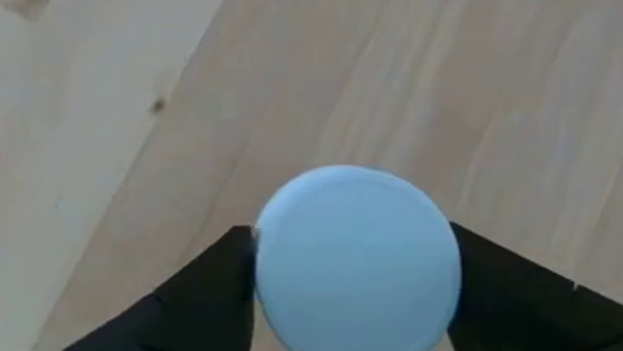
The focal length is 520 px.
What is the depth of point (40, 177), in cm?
15.2
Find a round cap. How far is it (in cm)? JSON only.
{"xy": [357, 251], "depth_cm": 8.9}
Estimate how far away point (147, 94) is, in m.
0.158
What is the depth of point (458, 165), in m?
0.165
